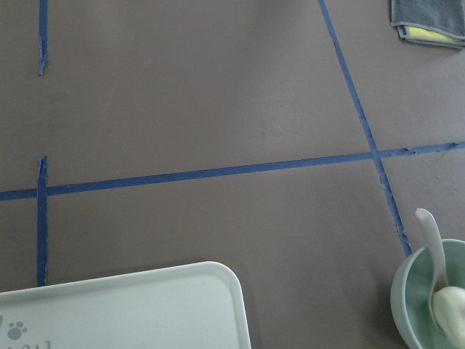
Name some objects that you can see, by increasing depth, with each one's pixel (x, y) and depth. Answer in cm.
white tray: [195, 305]; 34.1 cm
white spoon: [446, 303]; 35.6 cm
light green bowl: [411, 283]; 36.8 cm
yellow cloth: [432, 35]; 52.6 cm
gray cloth: [446, 17]; 54.0 cm

